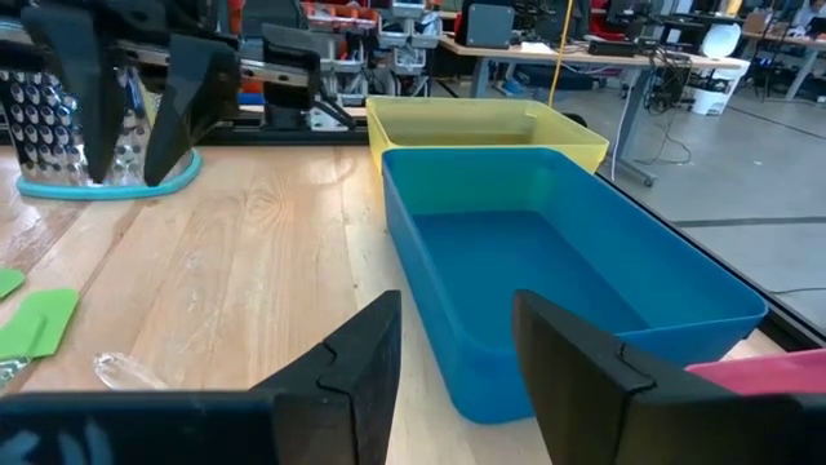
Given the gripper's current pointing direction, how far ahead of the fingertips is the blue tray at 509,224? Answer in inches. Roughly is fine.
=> 12 in.
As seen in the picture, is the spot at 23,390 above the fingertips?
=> No.
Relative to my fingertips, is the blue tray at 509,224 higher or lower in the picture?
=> Higher.
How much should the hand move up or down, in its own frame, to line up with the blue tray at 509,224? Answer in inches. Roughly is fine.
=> Down: 3 in.
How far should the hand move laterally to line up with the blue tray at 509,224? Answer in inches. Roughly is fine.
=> Right: 3 in.
